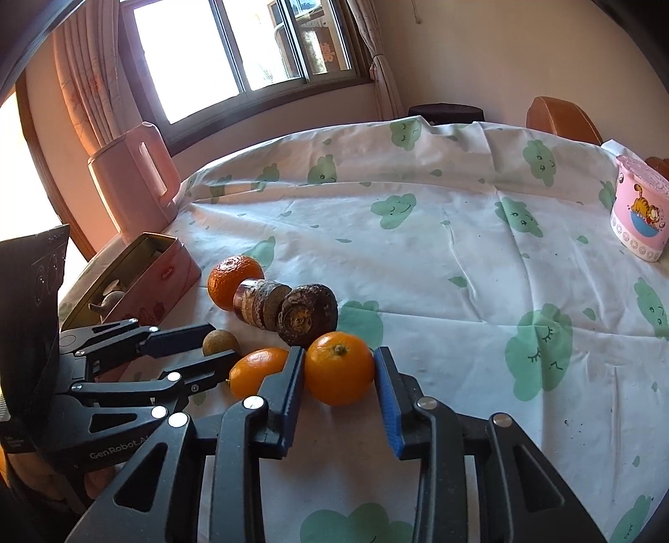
Find the distance between the kumquat at <339, 367> and the camera. 4.0 inches
Estimate how far from the lens the surface at <163, 267> is. 8.1 inches
What is the depth value of the surface at <497, 125>? 9.3 inches
what is distance of the surface at <383, 216> to the camera 9.4 inches
Which has the larger depth value, the surface at <350, 146> or the surface at <356, 476>? The surface at <350, 146>
